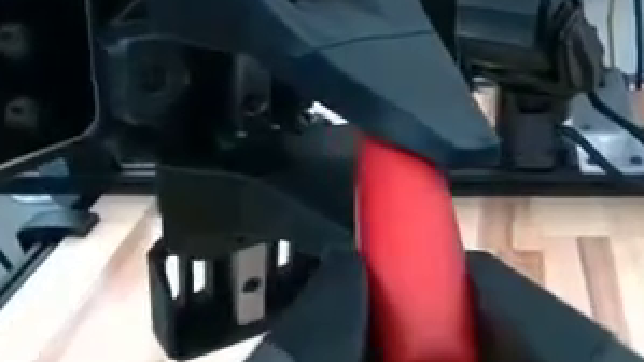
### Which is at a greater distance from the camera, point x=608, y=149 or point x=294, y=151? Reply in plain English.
Point x=608, y=149 is deeper.

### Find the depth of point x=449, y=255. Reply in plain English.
The camera is 95 mm from point x=449, y=255.

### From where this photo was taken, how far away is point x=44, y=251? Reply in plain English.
It's about 546 mm away.

